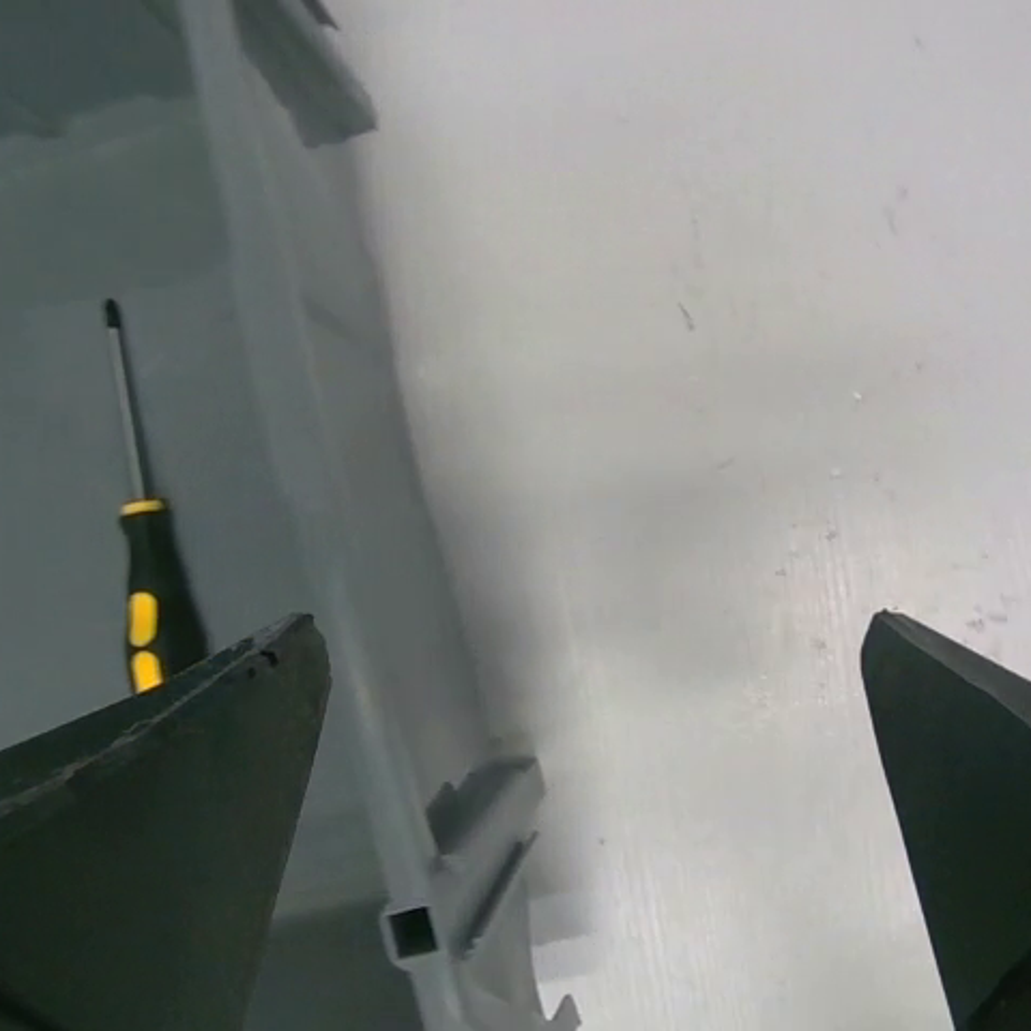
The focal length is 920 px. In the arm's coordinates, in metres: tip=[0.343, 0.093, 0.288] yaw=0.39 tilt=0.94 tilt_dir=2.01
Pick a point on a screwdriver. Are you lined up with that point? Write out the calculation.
Screwdriver: pixel (164, 632)
Spot straight below the gripper: (647, 591)
Gap right in the picture ≈ -0.212 m
Gap up in the picture ≈ -0.018 m
Picture right, in the arm's axes = (cos(yaw), sin(yaw)) = (cos(0.39), sin(0.39)) = (0.925, 0.380)
Picture up, in the arm's axes = (-sin(yaw), cos(yaw)) = (-0.380, 0.925)
Move = gap right × picture right + gap up × picture up = -0.212 × (0.925, 0.380) + (-0.018) × (-0.380, 0.925) = (-0.189, -0.097) m
Target = tip + move = (0.343, 0.093) + (-0.189, -0.097) = (0.154, -0.004) m
Length of the move = √((-0.189)² + (-0.097)²) = 0.212 m
Lined up (within 0.02 m)? 0.212 ≥ 0.02, so no
